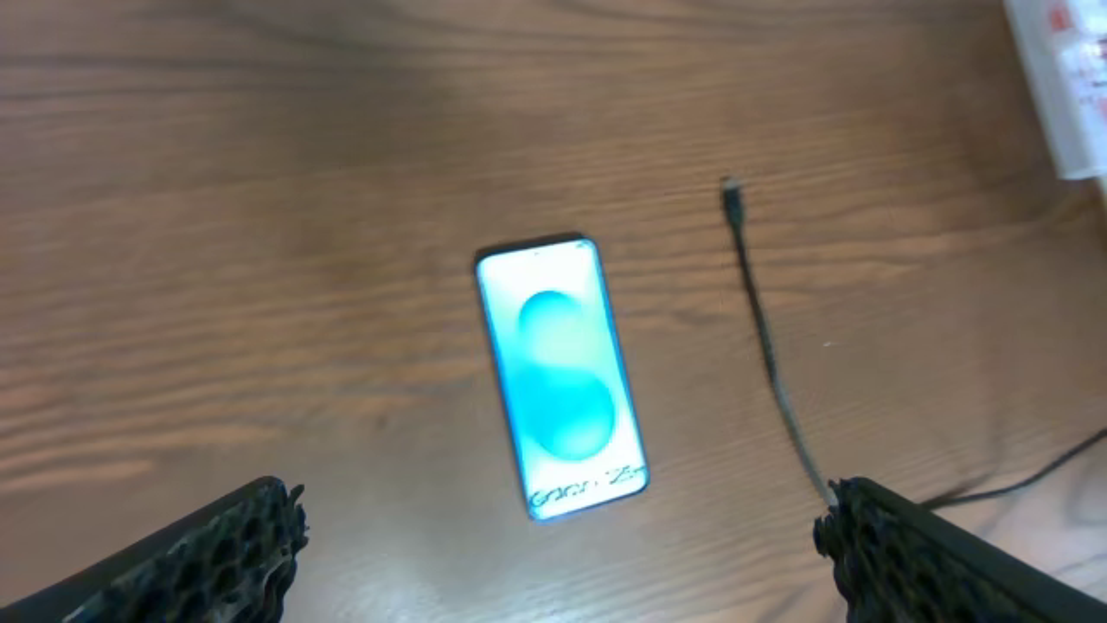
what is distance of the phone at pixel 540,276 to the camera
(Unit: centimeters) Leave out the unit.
33.9
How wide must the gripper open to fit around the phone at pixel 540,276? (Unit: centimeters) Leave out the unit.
7.5
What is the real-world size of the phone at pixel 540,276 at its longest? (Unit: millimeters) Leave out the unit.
163
